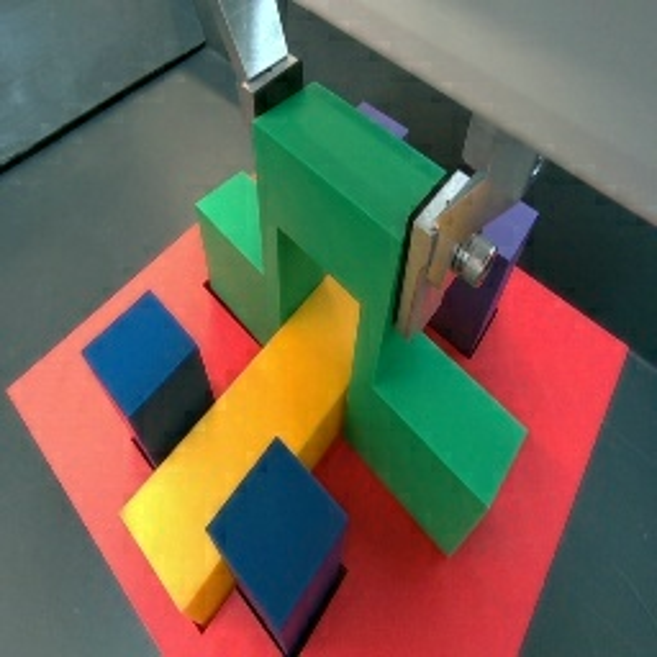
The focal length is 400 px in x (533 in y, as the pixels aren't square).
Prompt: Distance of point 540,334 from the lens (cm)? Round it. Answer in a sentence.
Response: Seen from the camera, point 540,334 lies at a depth of 22 cm.

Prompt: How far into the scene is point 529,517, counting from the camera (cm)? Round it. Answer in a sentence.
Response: In camera coordinates, point 529,517 has a depth of 17 cm.

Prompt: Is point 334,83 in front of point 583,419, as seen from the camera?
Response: no

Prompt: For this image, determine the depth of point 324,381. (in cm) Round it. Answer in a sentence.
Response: The z-distance from the camera to point 324,381 is 17 cm.

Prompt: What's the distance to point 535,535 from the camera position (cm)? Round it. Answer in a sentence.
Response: Measured from the camera, point 535,535 is 17 cm away.

